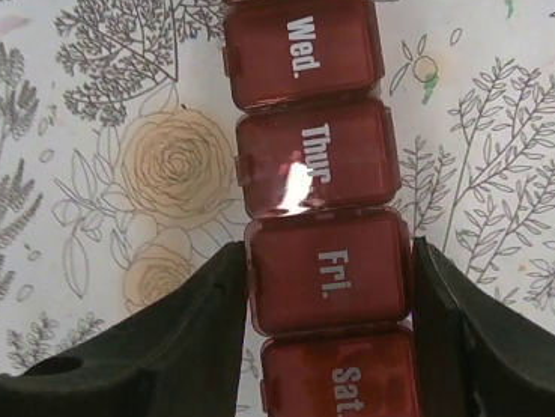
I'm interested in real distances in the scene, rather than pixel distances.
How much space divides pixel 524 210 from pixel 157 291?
124 millimetres

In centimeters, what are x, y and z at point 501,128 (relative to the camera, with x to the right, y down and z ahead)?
(7.2, -2.6, 18.4)

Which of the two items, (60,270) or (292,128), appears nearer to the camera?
(292,128)

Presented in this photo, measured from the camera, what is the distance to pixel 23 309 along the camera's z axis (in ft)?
0.699

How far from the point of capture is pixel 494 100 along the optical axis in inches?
7.25

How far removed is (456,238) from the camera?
0.615 ft

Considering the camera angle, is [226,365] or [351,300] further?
[351,300]

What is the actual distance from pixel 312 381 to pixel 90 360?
0.073 metres

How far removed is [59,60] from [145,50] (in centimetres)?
3.1

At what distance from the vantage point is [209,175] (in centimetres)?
20.1

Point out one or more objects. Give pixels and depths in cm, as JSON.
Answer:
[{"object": "organizer", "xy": [300, 54], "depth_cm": 14.8}]

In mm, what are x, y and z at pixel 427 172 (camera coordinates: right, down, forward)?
(49, -12, 188)

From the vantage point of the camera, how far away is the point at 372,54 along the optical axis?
0.145m

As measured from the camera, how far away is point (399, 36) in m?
0.189

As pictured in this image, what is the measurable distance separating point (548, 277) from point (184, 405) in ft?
0.452

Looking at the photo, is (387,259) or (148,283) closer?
(387,259)

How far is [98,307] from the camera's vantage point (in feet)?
0.684

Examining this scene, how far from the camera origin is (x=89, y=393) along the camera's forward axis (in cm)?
6.0
